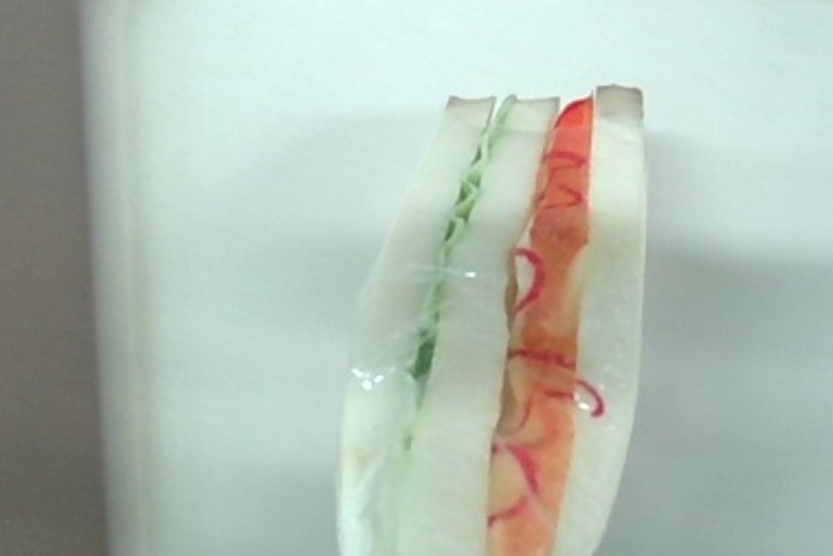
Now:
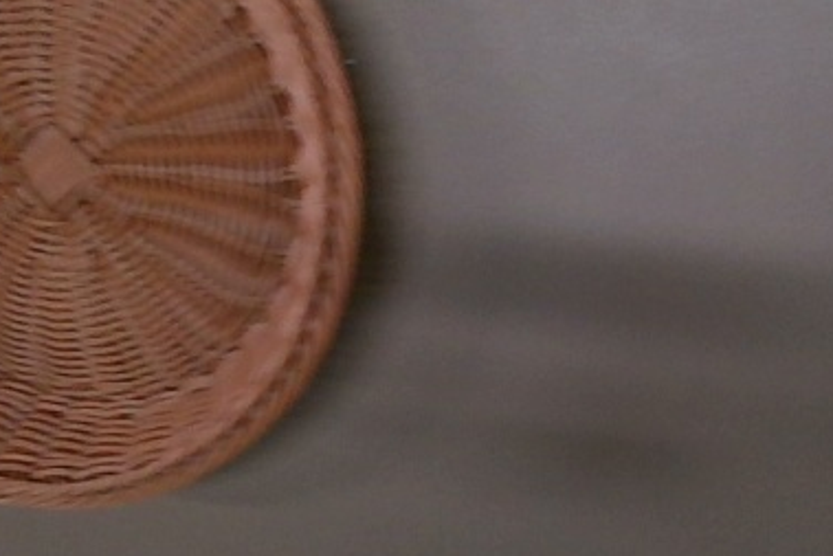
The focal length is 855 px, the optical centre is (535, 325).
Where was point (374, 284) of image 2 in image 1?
out of view
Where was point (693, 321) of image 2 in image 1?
out of view
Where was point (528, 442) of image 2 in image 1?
out of view
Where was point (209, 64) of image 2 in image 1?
out of view
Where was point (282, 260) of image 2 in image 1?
out of view
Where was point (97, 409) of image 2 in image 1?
out of view
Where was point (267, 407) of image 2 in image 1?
out of view
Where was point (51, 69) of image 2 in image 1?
out of view
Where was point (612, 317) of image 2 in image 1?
out of view
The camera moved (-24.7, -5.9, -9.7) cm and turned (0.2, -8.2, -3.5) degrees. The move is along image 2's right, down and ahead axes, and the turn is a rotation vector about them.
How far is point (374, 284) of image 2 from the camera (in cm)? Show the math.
In image 1: out of view, so can't triangulate
Depth by eye ≈ 38.4 cm
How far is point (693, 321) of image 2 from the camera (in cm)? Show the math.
In image 1: out of view, so can't triangulate
Depth by eye ≈ 37.1 cm
